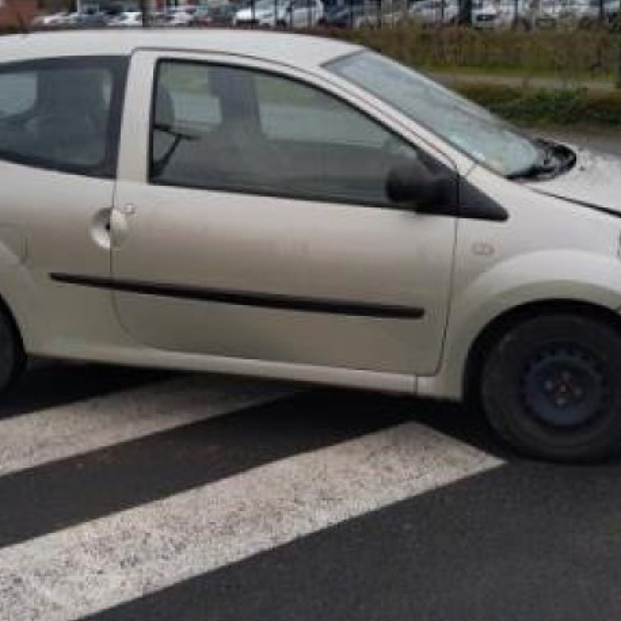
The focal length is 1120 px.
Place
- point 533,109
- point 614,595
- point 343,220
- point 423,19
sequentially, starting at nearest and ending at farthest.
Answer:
point 614,595, point 343,220, point 533,109, point 423,19

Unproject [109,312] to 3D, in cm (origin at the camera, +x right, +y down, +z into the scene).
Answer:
(-87, 1, 481)

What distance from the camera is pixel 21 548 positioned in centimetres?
392

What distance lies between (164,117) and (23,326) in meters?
1.14

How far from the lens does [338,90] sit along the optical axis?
14.9 feet

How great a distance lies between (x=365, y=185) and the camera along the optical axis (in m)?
4.45

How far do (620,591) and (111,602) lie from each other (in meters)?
1.61

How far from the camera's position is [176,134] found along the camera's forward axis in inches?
184

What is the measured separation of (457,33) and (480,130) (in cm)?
1907

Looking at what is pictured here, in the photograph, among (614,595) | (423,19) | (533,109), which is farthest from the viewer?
(423,19)

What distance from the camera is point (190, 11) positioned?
164 feet

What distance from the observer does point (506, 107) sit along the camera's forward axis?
54.9ft

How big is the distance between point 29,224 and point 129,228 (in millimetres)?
482

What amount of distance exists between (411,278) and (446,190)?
37 centimetres

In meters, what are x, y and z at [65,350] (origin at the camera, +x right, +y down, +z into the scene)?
(-1.08, 0.18, 4.96)

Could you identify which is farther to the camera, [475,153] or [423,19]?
[423,19]

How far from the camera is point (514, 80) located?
786 inches

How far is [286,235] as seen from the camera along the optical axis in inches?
176

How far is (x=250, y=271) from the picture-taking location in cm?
453

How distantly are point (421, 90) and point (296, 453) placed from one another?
1753 millimetres

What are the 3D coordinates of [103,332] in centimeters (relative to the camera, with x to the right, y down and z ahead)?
(-90, 10, 488)

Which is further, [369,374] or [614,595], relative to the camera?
[369,374]

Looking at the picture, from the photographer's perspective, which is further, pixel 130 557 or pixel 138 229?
pixel 138 229
